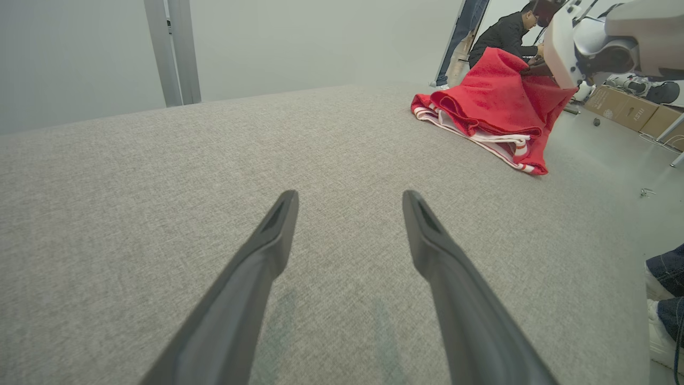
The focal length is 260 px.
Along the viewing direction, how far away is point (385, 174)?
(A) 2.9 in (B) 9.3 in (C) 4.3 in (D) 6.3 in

B

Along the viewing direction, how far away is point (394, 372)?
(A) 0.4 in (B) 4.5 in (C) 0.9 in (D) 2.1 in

B

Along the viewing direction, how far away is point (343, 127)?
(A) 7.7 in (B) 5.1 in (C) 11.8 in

C

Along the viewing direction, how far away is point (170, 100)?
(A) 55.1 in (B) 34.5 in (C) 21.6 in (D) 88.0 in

C

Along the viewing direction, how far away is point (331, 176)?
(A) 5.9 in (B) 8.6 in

B

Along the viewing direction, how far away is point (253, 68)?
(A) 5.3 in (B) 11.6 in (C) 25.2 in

C

